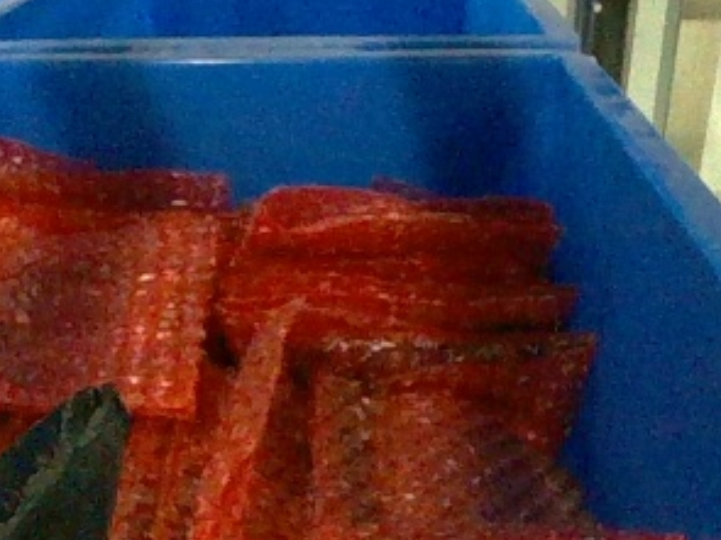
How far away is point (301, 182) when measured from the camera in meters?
0.506

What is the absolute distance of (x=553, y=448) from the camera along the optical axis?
408 mm

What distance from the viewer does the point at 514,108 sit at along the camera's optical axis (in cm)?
49.0

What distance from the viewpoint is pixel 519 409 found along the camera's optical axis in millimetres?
401

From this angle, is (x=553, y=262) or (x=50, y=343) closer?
(x=50, y=343)

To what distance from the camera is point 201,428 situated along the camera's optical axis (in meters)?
0.341

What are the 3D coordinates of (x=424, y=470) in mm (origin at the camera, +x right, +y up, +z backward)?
(23, -70, -346)

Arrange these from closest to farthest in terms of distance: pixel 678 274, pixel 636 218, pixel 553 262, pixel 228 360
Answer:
pixel 678 274 → pixel 636 218 → pixel 228 360 → pixel 553 262

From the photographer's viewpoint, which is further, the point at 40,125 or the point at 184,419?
the point at 40,125

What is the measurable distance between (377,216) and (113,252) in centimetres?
10.9

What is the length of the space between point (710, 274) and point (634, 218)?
2.89 inches

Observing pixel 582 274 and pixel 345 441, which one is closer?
pixel 345 441

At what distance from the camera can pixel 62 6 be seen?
69.8 centimetres

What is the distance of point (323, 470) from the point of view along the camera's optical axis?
1.069ft

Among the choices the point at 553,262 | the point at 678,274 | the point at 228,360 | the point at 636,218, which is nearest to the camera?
the point at 678,274

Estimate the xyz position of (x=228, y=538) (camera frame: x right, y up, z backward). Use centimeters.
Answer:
(-3.6, -7.3, -27.5)

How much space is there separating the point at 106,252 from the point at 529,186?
20.6 centimetres

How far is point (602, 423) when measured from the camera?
0.365m

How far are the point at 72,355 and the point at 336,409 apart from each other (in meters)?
0.097

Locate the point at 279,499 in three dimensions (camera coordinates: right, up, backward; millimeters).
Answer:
(-24, -69, -304)

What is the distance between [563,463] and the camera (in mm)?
408

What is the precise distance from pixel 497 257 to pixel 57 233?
7.52 inches

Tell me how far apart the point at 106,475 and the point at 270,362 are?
250 mm
